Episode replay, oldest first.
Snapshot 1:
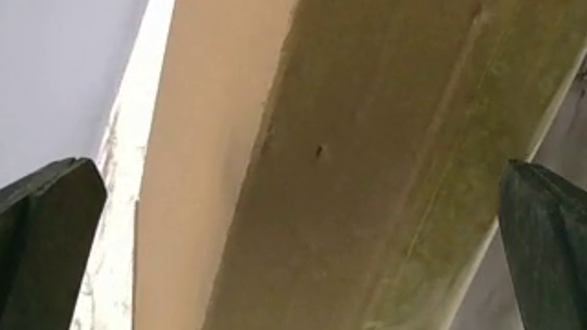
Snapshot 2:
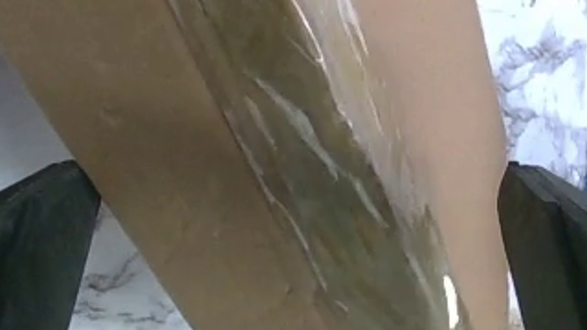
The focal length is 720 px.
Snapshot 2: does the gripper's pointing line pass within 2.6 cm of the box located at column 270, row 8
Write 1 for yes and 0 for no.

0

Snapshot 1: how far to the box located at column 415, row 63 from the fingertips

It's 3.6 cm.

